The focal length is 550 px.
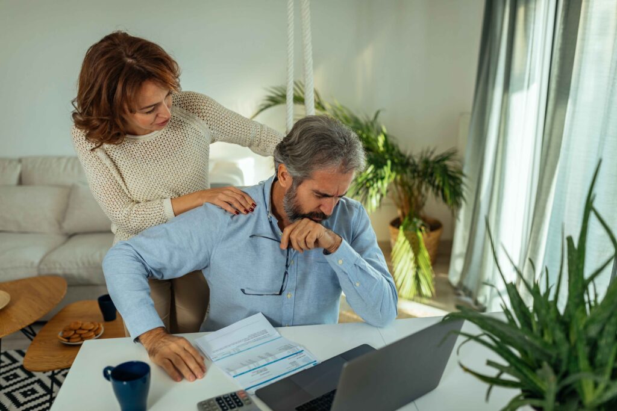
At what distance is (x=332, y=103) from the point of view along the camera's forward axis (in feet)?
13.0

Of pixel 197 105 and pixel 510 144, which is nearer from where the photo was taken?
pixel 197 105

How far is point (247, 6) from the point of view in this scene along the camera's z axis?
12.4ft

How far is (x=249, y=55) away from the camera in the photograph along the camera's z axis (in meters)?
3.86

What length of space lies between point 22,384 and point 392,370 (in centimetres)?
211

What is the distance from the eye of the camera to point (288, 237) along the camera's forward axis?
1410 mm

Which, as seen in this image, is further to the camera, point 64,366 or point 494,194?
point 494,194

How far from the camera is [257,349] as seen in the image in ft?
4.43

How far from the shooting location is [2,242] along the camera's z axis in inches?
128

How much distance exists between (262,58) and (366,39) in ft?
2.46

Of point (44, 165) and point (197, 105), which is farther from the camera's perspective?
point (44, 165)

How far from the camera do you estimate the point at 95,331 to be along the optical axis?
7.32 feet

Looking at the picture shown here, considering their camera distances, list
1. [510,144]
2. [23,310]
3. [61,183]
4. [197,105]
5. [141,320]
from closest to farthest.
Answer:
[141,320]
[197,105]
[23,310]
[510,144]
[61,183]

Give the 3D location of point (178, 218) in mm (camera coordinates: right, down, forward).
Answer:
(-373, 36, 1577)

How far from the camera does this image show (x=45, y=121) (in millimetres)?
3850

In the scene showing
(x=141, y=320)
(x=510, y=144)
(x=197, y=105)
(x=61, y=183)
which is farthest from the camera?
(x=61, y=183)

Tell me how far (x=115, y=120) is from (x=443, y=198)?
225 cm

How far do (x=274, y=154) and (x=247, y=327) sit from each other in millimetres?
485

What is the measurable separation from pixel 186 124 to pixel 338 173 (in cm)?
66

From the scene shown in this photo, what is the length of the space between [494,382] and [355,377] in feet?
0.74

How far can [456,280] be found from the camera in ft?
11.6

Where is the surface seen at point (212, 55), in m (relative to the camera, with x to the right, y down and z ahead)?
(-0.67, -1.06, 3.84)

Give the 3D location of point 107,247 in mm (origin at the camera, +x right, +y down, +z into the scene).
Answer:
(-1161, 244, 3168)
